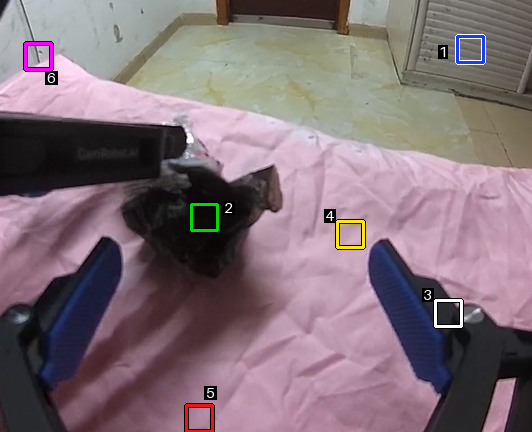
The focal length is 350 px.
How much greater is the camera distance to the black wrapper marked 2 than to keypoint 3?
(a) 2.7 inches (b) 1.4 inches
(a) 2.7 inches
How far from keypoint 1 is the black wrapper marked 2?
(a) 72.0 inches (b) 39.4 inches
(a) 72.0 inches
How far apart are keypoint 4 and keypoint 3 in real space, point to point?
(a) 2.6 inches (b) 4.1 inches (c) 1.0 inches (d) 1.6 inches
(b) 4.1 inches
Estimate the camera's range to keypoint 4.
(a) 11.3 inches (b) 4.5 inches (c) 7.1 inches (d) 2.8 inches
(c) 7.1 inches
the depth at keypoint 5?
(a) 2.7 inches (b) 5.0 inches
(b) 5.0 inches
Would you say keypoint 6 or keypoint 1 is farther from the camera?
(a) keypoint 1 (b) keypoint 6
(a) keypoint 1
